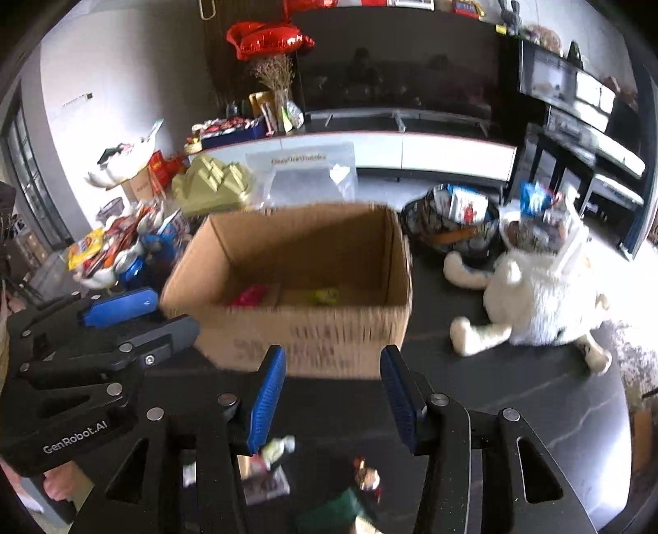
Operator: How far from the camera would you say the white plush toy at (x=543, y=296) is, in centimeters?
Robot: 24 centimeters
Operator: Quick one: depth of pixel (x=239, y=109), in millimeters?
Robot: 1326 millimeters
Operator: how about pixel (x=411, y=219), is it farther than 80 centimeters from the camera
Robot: nope
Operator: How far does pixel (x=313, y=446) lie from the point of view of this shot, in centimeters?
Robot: 24 centimeters
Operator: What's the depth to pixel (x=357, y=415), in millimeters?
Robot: 266 millimeters
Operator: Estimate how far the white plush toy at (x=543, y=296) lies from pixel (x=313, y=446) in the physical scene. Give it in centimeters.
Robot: 33 centimeters
